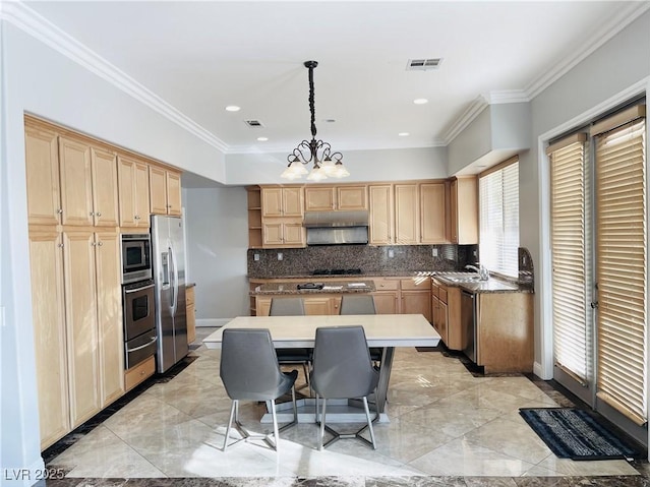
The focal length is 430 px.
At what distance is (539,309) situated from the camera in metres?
4.12

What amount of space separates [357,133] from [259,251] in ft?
8.48

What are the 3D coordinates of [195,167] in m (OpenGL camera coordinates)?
(-1.61, 0.95, -5.32)

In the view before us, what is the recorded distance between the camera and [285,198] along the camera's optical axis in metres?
6.67

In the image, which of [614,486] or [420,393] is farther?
[420,393]

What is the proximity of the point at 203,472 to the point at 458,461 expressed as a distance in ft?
5.25

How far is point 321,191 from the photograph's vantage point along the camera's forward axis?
6.68m

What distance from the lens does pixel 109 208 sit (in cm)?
363

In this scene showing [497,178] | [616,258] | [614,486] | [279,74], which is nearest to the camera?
[614,486]

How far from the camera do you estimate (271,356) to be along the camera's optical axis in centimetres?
280

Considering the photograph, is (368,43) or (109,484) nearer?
(109,484)

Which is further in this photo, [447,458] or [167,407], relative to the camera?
[167,407]

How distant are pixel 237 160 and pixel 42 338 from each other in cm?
423

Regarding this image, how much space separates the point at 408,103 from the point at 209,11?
249 cm

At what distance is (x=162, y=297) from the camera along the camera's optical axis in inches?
177

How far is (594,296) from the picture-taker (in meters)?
3.30

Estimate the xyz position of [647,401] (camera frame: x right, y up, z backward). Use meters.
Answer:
(1.96, -0.96, -2.60)

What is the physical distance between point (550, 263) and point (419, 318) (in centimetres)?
147

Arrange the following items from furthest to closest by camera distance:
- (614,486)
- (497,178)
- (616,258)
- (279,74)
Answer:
(497,178) → (279,74) → (616,258) → (614,486)

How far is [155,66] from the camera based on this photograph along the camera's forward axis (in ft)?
11.0

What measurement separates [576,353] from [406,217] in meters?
3.45

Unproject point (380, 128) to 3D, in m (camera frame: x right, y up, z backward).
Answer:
(0.72, 1.49, -5.53)

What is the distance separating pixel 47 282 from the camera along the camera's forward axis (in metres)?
2.83
